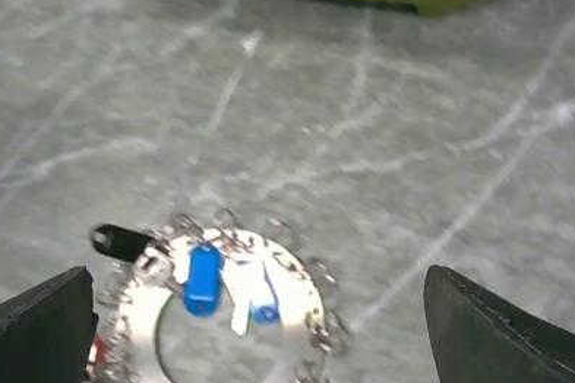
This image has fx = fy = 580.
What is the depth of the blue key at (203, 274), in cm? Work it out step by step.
Real size ≈ 4.9 cm
Edges: (198, 316), (208, 244)
Size in the image = sqrt((208 - 198)^2 + (316 - 244)^2) = 73 px
Depth = focal length * real size / size in the image = 580 * 4.9 / 73 = 38.9 cm
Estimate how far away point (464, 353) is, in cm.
11.8
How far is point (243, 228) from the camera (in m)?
0.400
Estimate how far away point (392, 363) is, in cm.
35.3
